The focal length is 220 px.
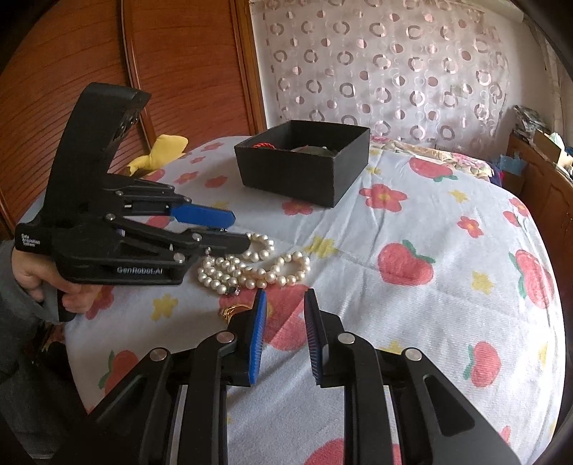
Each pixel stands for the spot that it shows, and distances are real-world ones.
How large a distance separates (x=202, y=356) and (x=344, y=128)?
0.299 m

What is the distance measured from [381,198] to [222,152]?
31.8 cm

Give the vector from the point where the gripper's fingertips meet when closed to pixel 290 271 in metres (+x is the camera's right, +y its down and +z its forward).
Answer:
(0.003, -0.014, 0.034)

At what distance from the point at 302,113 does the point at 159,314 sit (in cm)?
225.6

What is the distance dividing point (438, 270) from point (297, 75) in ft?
7.271

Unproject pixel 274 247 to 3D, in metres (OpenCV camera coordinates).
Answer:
(-0.010, 0.006, 0.187)

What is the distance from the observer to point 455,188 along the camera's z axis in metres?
0.230

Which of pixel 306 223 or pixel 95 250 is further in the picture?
pixel 306 223

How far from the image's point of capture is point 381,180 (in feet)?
0.826

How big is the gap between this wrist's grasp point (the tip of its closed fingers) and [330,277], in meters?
0.044

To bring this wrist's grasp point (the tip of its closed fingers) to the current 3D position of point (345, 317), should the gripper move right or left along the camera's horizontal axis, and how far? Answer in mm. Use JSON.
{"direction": "right", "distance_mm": 38}

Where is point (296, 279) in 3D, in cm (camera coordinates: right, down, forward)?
(0.8, 2.7, 15.7)

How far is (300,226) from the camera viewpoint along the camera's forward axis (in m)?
0.204

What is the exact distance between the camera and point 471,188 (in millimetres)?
227

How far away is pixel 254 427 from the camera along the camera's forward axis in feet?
0.284

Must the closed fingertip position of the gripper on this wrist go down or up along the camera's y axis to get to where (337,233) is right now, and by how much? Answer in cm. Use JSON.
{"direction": "up", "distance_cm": 4.4}

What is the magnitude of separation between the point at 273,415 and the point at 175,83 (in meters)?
1.125

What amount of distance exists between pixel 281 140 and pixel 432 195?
0.722 feet

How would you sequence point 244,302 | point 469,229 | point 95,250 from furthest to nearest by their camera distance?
point 469,229
point 244,302
point 95,250

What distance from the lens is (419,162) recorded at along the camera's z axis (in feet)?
0.937

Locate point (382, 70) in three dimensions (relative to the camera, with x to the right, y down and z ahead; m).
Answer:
(0.816, -1.434, 1.302)

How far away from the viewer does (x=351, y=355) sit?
0.067 metres

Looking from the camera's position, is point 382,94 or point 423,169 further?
point 382,94

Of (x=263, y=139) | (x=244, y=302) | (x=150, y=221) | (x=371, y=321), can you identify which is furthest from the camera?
(x=263, y=139)

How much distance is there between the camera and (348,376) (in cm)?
6.2

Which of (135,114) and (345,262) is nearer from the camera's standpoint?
(135,114)

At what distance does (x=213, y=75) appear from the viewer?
0.867 meters
